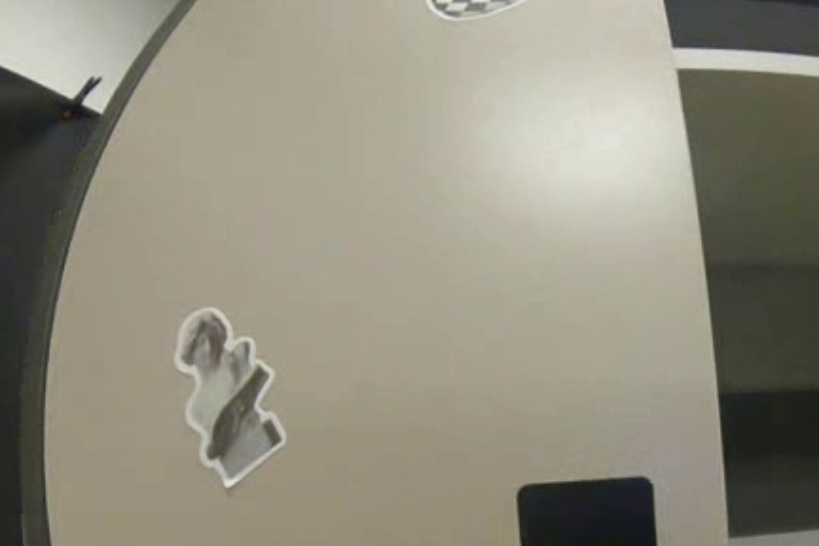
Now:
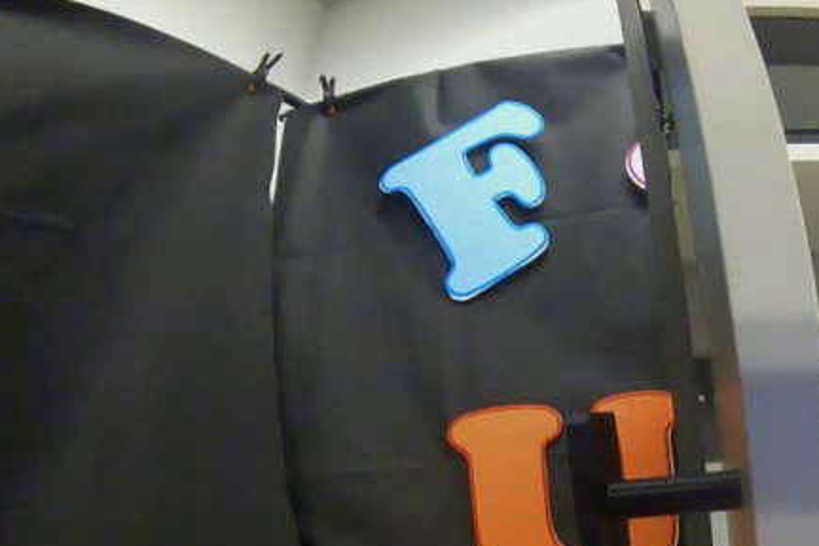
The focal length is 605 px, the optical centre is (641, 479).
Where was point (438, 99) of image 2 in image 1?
hidden
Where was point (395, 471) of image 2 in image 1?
hidden
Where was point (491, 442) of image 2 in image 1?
hidden
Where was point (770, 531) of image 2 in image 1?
moved
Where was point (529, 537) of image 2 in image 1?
out of view
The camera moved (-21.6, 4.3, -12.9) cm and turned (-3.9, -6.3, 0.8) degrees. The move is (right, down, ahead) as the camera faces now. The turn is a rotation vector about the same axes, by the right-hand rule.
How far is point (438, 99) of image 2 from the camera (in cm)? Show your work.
Same point in image 1: hidden, so can't triangulate
Depth by eye ≈ 71.3 cm
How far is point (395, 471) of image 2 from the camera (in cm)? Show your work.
Same point in image 1: hidden, so can't triangulate
Depth by eye ≈ 76.1 cm
